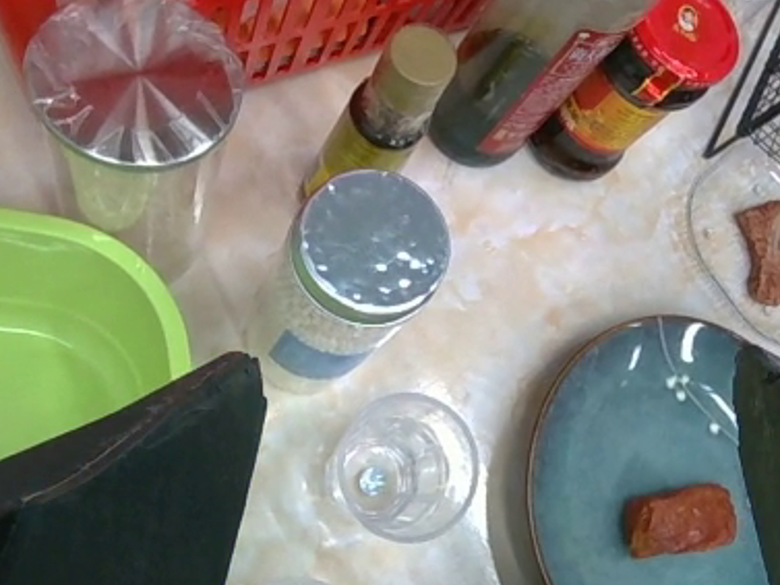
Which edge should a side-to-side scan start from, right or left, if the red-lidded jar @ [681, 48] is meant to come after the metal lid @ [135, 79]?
left
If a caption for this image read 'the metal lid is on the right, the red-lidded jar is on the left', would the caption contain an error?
yes
